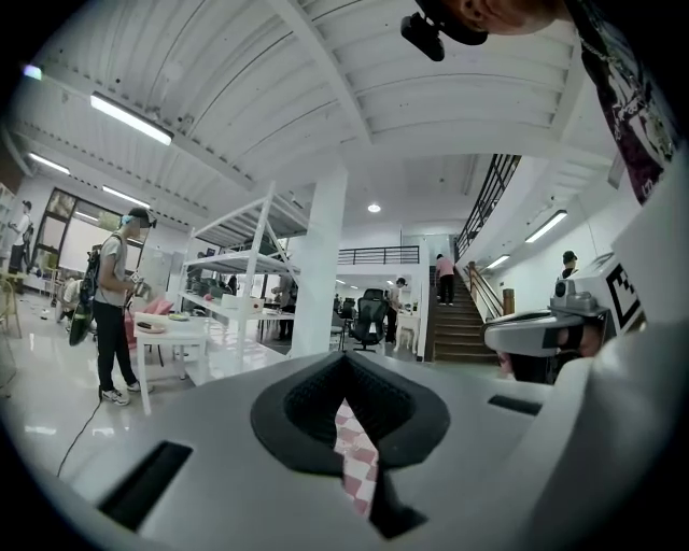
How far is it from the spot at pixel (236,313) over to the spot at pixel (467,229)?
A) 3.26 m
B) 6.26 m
B)
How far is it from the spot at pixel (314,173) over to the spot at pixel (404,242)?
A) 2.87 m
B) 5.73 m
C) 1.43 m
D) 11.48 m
B)
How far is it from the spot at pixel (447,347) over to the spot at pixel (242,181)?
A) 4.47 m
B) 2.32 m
A)
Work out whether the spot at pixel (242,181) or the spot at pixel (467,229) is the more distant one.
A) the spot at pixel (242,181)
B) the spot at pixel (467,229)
B)
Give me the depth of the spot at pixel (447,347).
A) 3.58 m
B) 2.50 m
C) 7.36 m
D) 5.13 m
B)
